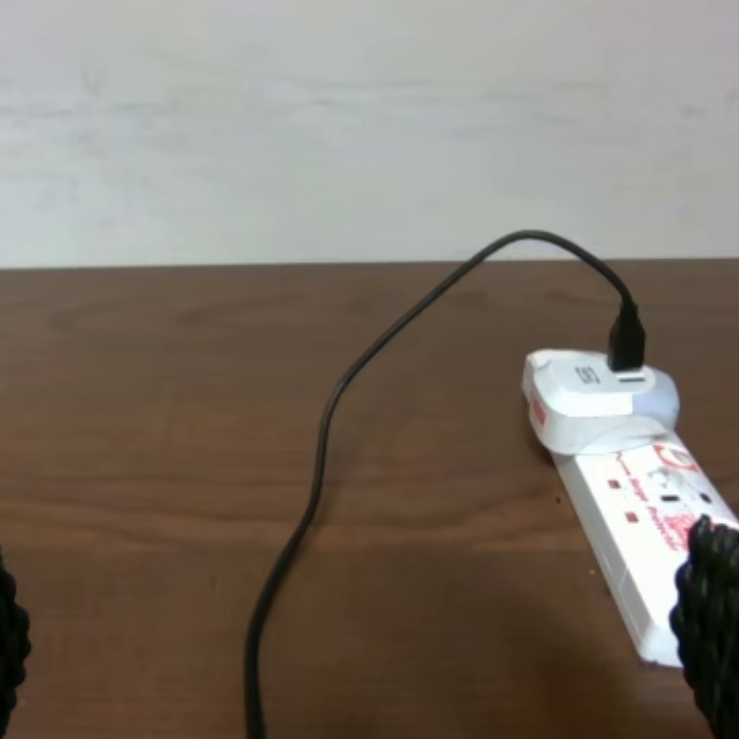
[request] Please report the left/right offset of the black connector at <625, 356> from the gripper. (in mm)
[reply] Right by 146 mm
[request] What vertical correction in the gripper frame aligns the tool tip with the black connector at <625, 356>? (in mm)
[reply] Down by 64 mm
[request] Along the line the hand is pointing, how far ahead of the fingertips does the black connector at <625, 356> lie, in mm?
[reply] 239 mm
